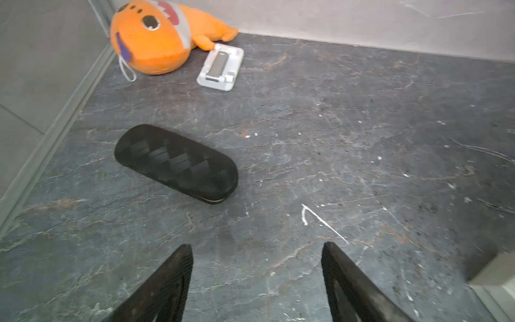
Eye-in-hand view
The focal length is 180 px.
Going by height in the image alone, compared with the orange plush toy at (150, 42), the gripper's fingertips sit lower.
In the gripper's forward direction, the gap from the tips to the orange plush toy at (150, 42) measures 23.9 centimetres.
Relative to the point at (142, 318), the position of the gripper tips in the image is higher.
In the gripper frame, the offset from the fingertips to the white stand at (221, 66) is 6.3 centimetres left, 7.3 centimetres up and 29.2 centimetres forward.
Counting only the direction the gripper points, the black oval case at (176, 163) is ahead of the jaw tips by 12.4 centimetres.
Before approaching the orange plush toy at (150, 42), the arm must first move 15.4 centimetres left and 10.5 centimetres up.
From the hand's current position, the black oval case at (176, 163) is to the left.
